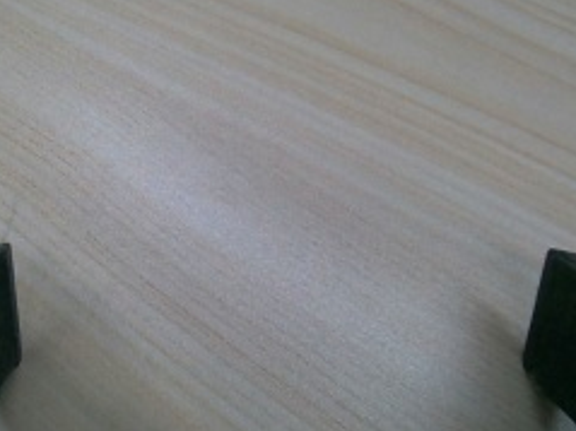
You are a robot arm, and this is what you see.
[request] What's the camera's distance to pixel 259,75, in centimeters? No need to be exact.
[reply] Estimated at 13 cm.
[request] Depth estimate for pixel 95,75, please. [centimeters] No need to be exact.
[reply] Its depth is about 12 cm.
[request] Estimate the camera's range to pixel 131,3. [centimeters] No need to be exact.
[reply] Pixel 131,3 sits about 13 cm away.
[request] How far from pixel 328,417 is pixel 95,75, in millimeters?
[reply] roughly 92 mm
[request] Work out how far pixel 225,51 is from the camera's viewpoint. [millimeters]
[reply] Roughly 129 mm.
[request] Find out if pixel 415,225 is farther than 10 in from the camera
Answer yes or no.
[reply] No
